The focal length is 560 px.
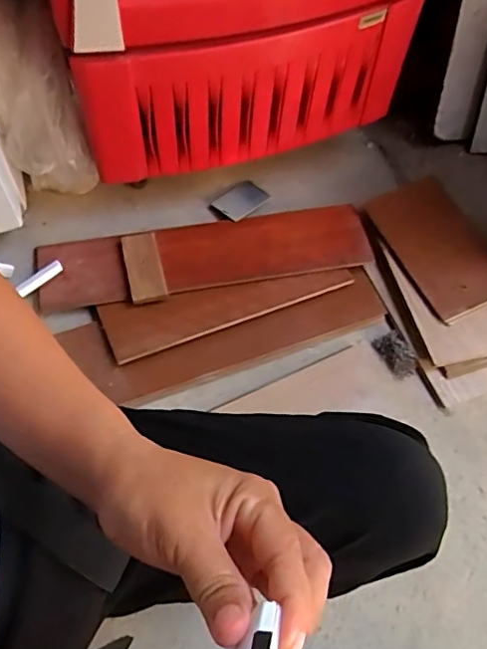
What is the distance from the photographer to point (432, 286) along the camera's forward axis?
1.02m

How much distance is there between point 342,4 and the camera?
87.8 centimetres

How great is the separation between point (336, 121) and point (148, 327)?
0.52 metres

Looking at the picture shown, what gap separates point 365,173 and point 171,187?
1.320 ft

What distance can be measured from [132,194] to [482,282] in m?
0.67

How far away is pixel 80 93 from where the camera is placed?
88.8cm

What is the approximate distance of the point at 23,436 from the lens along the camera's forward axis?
1.031 feet

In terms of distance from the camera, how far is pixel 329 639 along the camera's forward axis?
0.77 meters

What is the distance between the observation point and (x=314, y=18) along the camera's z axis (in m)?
0.87

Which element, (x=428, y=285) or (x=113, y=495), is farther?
(x=428, y=285)

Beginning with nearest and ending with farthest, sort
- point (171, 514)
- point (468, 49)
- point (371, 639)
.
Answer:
point (171, 514), point (371, 639), point (468, 49)

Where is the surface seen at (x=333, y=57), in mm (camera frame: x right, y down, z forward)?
(141, -417, 933)

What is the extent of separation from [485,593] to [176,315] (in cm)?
65.8

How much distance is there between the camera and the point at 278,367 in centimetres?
99.4

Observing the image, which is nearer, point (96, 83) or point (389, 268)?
point (96, 83)

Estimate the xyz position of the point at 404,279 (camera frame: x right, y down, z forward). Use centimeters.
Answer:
(29.2, -7.9, 103.2)

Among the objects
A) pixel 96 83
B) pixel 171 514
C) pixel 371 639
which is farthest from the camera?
pixel 96 83

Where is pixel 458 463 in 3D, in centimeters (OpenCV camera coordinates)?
(35.0, 22.7, 89.8)

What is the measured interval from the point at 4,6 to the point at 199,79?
12.00 inches

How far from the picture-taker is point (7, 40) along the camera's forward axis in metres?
0.87

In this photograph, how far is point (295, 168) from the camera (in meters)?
1.20

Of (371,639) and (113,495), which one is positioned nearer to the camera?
(113,495)

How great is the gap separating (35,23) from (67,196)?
0.30m
